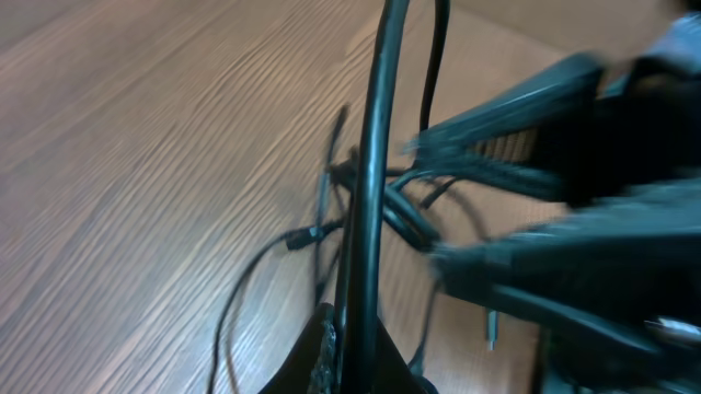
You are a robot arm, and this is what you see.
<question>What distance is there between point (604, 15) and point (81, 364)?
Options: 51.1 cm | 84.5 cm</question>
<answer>84.5 cm</answer>
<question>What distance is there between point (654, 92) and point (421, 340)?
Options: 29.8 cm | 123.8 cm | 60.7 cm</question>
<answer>29.8 cm</answer>
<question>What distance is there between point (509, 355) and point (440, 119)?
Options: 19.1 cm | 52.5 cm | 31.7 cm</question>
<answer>31.7 cm</answer>
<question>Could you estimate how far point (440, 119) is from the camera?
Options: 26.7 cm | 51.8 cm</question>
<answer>51.8 cm</answer>
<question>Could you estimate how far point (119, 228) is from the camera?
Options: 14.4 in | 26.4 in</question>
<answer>14.4 in</answer>
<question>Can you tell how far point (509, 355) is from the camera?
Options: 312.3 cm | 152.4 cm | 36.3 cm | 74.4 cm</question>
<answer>36.3 cm</answer>
